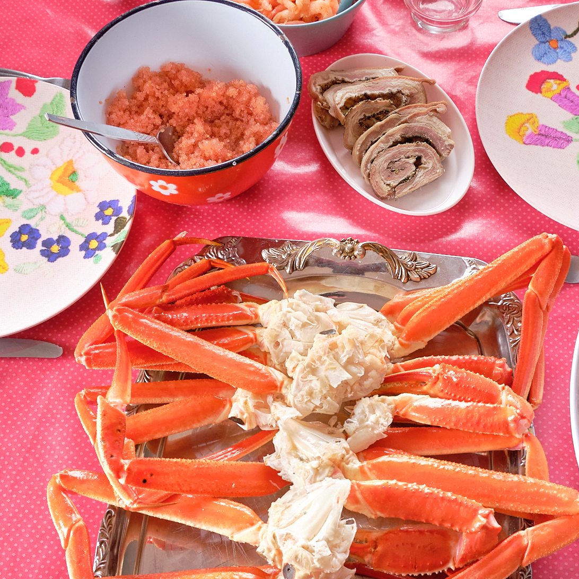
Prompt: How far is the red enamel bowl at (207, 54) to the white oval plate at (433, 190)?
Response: About 20.1 cm

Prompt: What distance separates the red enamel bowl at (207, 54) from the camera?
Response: About 66.8 cm

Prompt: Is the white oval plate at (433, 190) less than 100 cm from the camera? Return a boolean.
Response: True

